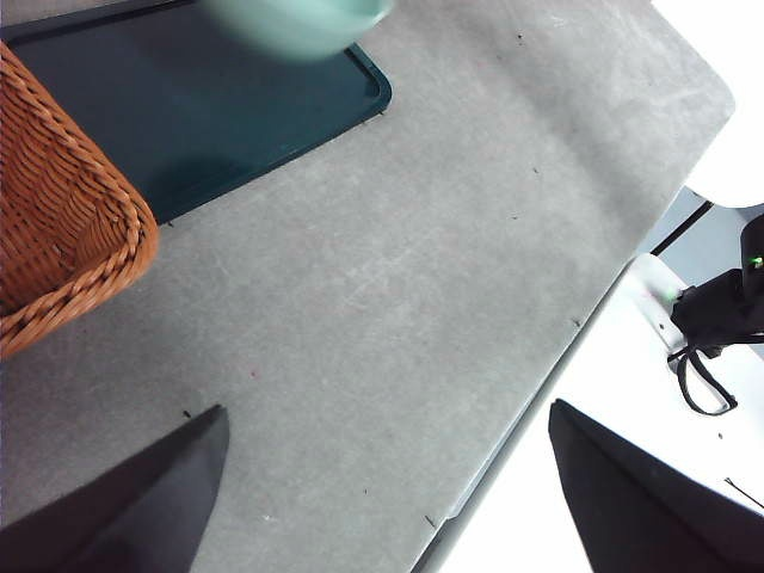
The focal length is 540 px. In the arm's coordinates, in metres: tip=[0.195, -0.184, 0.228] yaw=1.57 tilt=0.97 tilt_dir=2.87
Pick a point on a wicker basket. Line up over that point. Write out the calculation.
Wicker basket: at (78, 229)
Where the gripper would land: (249, 539)
Error right in the image ≈ -0.117 m
Error up in the image ≈ 0.141 m
Image right, in the arm's axes = (cos(yaw), sin(yaw)) = (cos(1.57), sin(1.57)) = (0.001, 1.000)
Image up, in the arm's axes = (-sin(yaw), cos(yaw)) = (-1.000, 0.001)
Move = error right × image right + error up × image up = -0.117 × (0.001, 1.000) + 0.141 × (-1.000, 0.001) = (-0.141, -0.117) m
New position = tip + move = (0.195, -0.184) + (-0.141, -0.117) = (0.054, -0.301) m
Distance to move = √((-0.141)² + (-0.117)²) = 0.183 m
Lined up already (within 0.02 m)? 0.183 ≥ 0.02, so no
